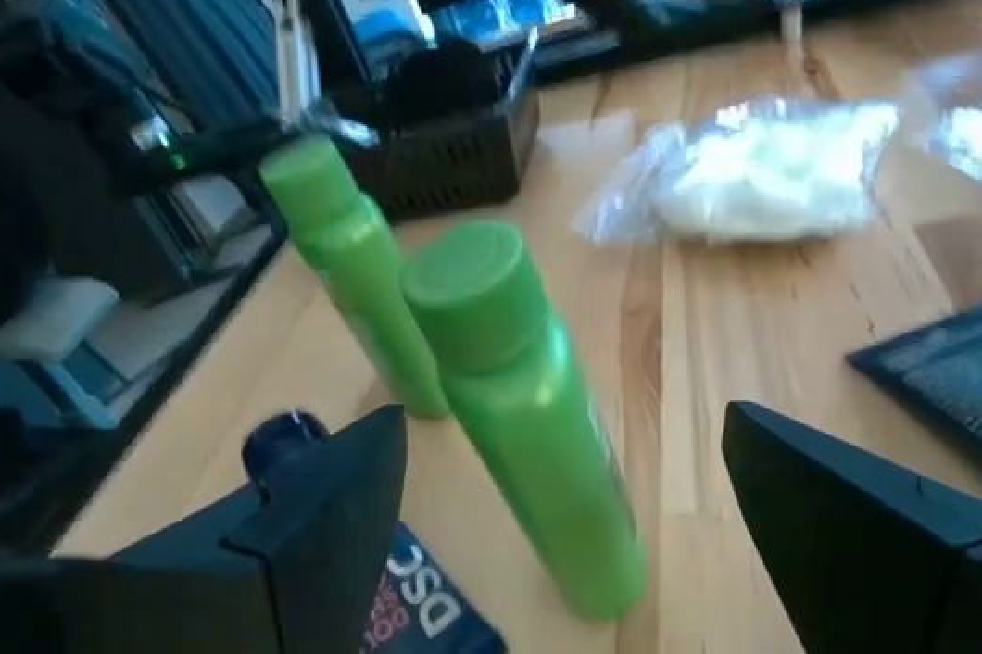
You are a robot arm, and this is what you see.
The TCP must translate sideways to align with the white soft packet at (753,180), by 0.07 m to the right.
In the wrist view, the vertical jog that puts the tool tip in line with the green bottle at (497,336) is 0.02 m up.
Measured along the approach axis, the fingertips are short of the white soft packet at (753,180) by 0.13 m.
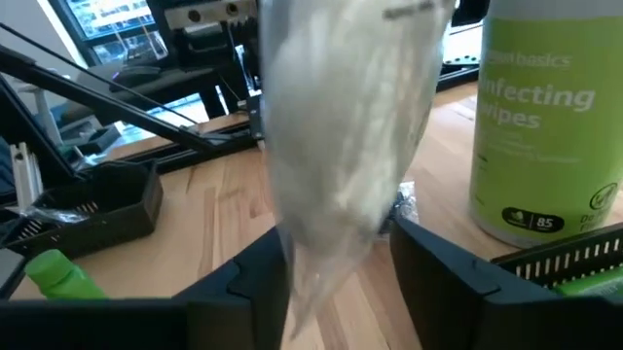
The TCP must translate sideways to align with the bottle at (59,277), by 0.20 m to the left.
In the wrist view, the vertical jog that puts the tool tip in line with the bottle at (59,277) is 0.09 m down.
Measured along the approach axis, the fingertips are short of the bottle at (59,277) by 0.09 m.
